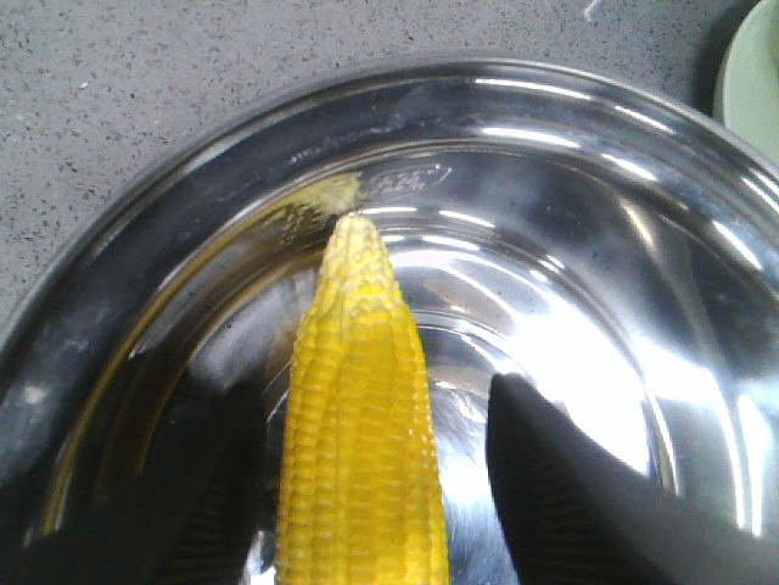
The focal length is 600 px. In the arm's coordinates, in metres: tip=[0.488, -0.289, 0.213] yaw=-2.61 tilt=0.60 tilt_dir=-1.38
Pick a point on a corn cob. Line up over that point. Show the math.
Corn cob: pixel (360, 506)
Spot straight below the gripper: (341, 407)
Offset right in the image ~ 0.006 m
Offset up in the image ~ -0.024 m
Image right, in the arm's axes = (cos(yaw), sin(yaw)) = (cos(-2.61), sin(-2.61)) = (-0.862, -0.507)
Image up, in the arm's axes = (-sin(yaw), cos(yaw)) = (0.507, -0.862)
Move = offset right * image right + offset up * image up = 0.006 * (-0.862, -0.507) + (-0.024) * (0.507, -0.862) = (-0.017, 0.018) m
Goal = tip + move = (0.488, -0.289) + (-0.017, 0.018) = (0.471, -0.271) m
Length of the move = sqrt((-0.017)**2 + 0.018**2) = 0.025 m
Lined up to begin with (within 0.02 m)? 0.025 >= 0.02, so no
